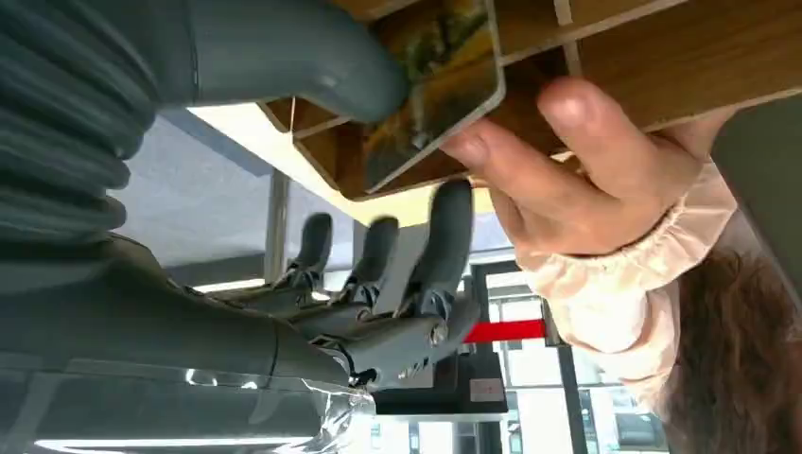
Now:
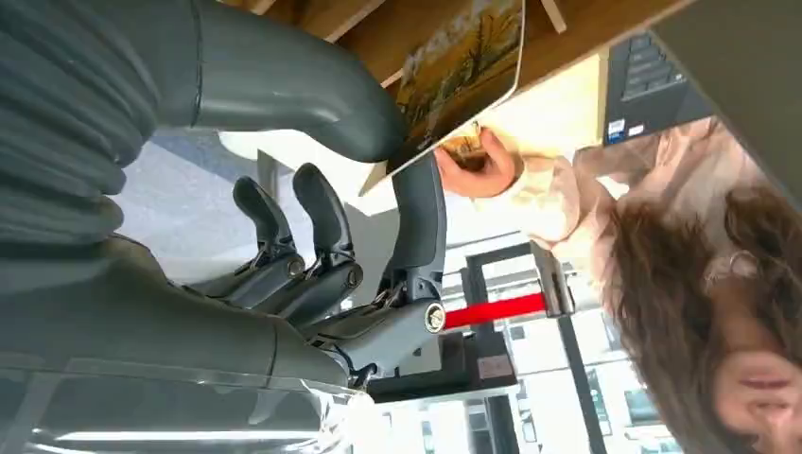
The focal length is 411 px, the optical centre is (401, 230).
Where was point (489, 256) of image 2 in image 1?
[494, 266]
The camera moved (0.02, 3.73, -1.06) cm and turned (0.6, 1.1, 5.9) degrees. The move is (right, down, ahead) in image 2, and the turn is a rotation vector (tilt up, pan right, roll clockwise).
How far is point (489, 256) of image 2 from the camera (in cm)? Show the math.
Same point in image 1: (494, 266)
Lens distortion: small
With the camera's turn undone = (494, 266) rotated by (-0.6, -1.1, -5.9) degrees = (489, 261)
Parallax in y = 261 - 256 = 5 px, too small to triangulate
Depth by eye: about 339.7 cm
